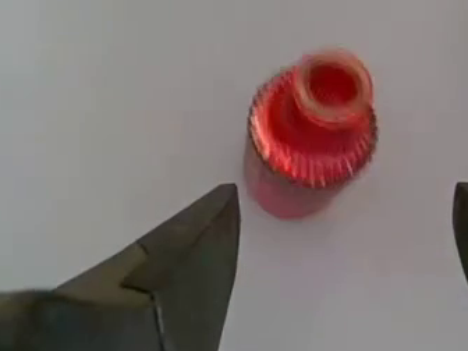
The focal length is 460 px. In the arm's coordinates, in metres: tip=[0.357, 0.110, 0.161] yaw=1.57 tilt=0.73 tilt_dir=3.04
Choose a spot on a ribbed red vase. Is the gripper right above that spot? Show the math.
Ribbed red vase: pixel (312, 117)
Where the gripper would land: (293, 268)
Error right in the image ≈ 0.000 m
Error up in the image ≈ 0.050 m
Image right, in the arm's axes = (cos(yaw), sin(yaw)) = (cos(1.57), sin(1.57)) = (0.001, 1.000)
Image up, in the arm's axes = (-sin(yaw), cos(yaw)) = (-1.000, 0.001)
Move = error right × image right + error up × image up = 0.000 × (0.001, 1.000) + 0.050 × (-1.000, 0.001) = (-0.050, 0.000) m
New position = tip + move = (0.357, 0.110) + (-0.050, 0.000) = (0.307, 0.110) m
Length of the move = √((-0.050)² + 0.000²) = 0.050 m
Lined up (within 0.02 m)? 0.050 ≥ 0.02, so no
